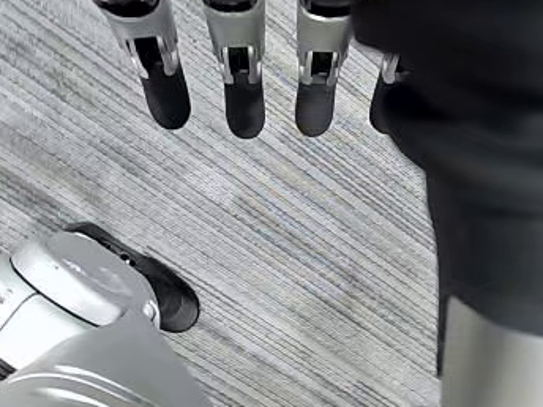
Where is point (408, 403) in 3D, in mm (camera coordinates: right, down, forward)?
(182, 269, 639)

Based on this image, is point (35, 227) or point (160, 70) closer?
point (160, 70)

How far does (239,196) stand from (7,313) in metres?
0.34

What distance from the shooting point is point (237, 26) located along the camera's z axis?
15.2 centimetres

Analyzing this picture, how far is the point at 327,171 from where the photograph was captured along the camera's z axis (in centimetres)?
62.9

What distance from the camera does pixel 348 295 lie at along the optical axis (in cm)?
62.8

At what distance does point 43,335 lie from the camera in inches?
11.41

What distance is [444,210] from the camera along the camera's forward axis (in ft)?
0.17

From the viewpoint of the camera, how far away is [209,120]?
605 mm

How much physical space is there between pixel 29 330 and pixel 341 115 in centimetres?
45.3

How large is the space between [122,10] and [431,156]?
0.309ft

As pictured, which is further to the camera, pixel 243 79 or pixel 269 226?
pixel 269 226

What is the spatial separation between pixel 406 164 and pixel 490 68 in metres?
0.62

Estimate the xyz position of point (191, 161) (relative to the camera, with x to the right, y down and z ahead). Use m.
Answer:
(-0.095, -0.049, 0.599)

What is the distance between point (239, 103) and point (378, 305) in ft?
1.64

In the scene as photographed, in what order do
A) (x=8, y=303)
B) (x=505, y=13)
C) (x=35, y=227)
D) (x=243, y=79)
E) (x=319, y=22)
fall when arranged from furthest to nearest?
1. (x=35, y=227)
2. (x=8, y=303)
3. (x=243, y=79)
4. (x=319, y=22)
5. (x=505, y=13)

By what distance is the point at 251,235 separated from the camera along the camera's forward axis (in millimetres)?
609

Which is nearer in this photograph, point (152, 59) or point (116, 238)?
point (152, 59)

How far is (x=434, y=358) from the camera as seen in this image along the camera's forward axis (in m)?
0.65

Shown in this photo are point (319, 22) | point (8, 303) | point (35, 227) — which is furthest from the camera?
point (35, 227)

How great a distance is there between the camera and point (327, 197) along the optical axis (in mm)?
628

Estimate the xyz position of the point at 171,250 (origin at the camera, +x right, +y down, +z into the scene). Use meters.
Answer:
(-0.119, 0.056, 0.592)
